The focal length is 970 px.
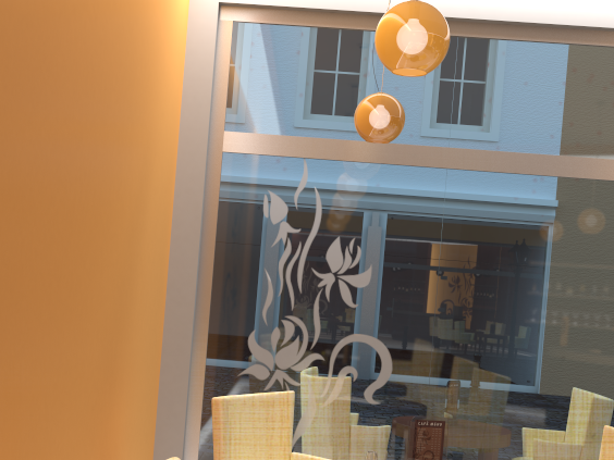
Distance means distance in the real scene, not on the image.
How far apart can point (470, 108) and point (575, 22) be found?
2.87 ft

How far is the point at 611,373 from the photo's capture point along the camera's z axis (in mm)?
6591

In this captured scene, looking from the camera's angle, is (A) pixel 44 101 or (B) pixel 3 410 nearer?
(B) pixel 3 410

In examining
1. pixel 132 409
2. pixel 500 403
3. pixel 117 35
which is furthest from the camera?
pixel 500 403

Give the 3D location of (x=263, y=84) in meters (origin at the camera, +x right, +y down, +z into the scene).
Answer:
(-0.30, -1.00, 6.72)

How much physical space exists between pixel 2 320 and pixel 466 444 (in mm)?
4248

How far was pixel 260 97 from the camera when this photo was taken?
6.71m

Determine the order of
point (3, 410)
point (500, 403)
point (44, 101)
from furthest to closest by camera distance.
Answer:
point (500, 403) → point (44, 101) → point (3, 410)

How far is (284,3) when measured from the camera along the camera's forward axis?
666 centimetres

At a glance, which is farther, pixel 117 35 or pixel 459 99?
pixel 459 99

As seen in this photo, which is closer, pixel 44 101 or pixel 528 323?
pixel 44 101

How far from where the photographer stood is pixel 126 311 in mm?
5157

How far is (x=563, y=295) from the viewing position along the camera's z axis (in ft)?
21.7

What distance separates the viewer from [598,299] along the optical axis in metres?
6.62

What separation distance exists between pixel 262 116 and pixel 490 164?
1583 millimetres

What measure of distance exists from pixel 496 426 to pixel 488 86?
232 centimetres

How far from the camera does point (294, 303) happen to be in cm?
662

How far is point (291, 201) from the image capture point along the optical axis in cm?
667

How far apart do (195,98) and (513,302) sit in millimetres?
2571

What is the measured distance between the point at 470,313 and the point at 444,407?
2.18 ft

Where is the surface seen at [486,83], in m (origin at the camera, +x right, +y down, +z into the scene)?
(1.21, -0.99, 6.72)

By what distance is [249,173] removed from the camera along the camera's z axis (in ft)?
21.9

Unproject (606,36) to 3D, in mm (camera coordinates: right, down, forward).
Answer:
(2013, -1295, 6719)
